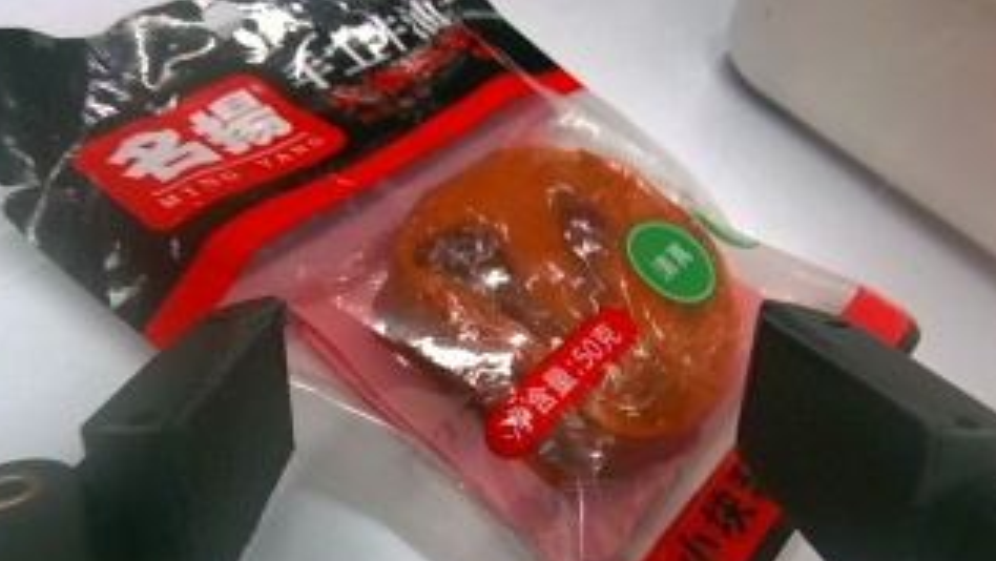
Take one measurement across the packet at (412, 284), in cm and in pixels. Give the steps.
Actual size ~ 15.0 cm
Edge pixels: (83, 38), (772, 554)
Size in the image = sqrt((772 - 83)**2 + (554 - 38)**2) = 861 px
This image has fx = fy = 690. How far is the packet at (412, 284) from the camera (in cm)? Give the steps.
Distance from the camera = focal length * actual size / size in the image = 690 * 15.0 / 861 = 12.0 cm
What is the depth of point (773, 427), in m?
0.090
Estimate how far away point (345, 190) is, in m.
0.123
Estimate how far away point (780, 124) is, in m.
0.178
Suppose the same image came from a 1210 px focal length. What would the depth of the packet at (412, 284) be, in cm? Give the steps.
Distance from the camera = focal length * actual size / size in the image = 1210 * 15.0 / 861 = 21.1 cm
